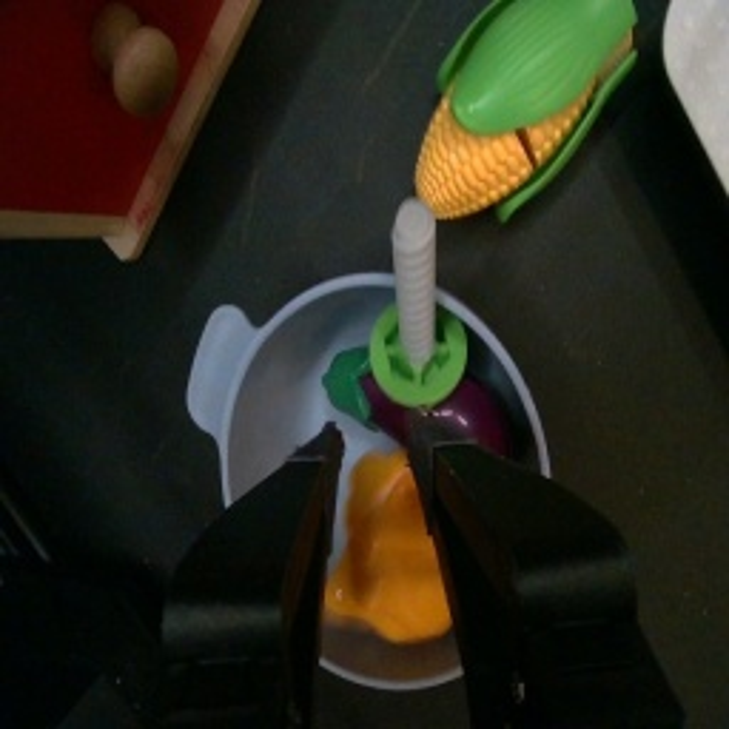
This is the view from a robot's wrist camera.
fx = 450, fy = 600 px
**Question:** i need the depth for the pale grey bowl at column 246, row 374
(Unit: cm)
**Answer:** It's roughly 16.2 centimetres from the lens.

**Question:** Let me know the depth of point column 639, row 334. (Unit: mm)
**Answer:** Maybe 180 millimetres.

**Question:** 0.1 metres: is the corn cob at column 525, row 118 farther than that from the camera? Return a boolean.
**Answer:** true

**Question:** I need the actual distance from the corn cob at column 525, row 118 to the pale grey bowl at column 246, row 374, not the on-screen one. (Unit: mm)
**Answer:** I get 116 millimetres.

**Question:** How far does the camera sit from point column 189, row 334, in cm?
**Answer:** About 22.1 centimetres.

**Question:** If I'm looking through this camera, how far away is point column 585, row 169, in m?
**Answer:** It's about 0.174 metres away.

